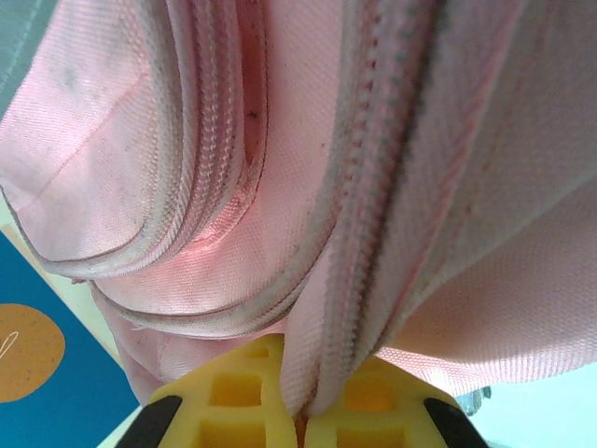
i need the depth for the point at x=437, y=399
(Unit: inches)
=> Along the camera's viewing axis, the point at x=437, y=399 is 2.5 inches out.
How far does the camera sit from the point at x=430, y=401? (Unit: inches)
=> The estimated depth of the point at x=430, y=401 from the camera is 2.4 inches.
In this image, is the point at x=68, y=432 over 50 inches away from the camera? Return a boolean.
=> false
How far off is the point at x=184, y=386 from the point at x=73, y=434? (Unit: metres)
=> The 3D distance between the point at x=73, y=434 and the point at x=184, y=386 comes to 0.740 metres.
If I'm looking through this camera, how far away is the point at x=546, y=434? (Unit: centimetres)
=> The camera sees the point at x=546, y=434 at a depth of 23.5 centimetres.
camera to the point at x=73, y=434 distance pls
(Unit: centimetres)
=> The camera is separated from the point at x=73, y=434 by 62.1 centimetres.
